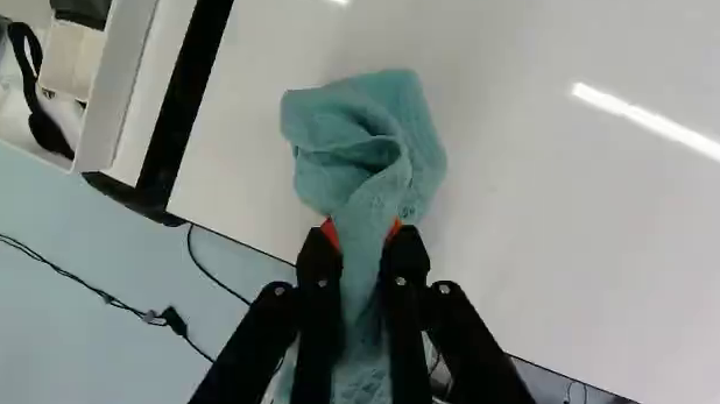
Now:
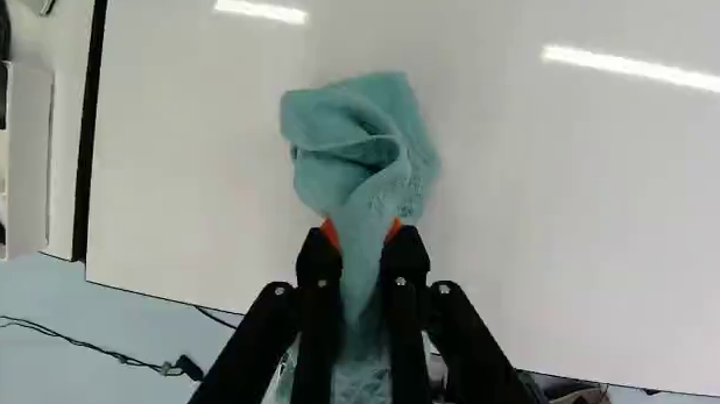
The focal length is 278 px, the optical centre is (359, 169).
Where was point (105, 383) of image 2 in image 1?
[83, 319]
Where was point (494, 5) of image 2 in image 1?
[666, 25]
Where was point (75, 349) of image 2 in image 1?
[60, 280]
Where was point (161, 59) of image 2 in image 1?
out of view
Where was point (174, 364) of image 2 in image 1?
[159, 314]
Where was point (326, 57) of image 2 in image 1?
[486, 36]
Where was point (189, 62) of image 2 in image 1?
[337, 8]
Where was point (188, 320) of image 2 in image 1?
[183, 274]
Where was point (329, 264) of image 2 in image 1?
on the gripper
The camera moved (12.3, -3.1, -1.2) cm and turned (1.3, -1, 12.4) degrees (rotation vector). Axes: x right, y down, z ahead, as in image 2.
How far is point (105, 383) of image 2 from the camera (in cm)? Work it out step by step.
Same point in image 1: (83, 319)
Lens distortion: too large to triangulate
Depth ≈ 123.2 cm
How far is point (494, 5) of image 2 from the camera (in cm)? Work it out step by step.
Same point in image 1: (666, 25)
Lens distortion: too large to triangulate
Depth ≈ 24.9 cm
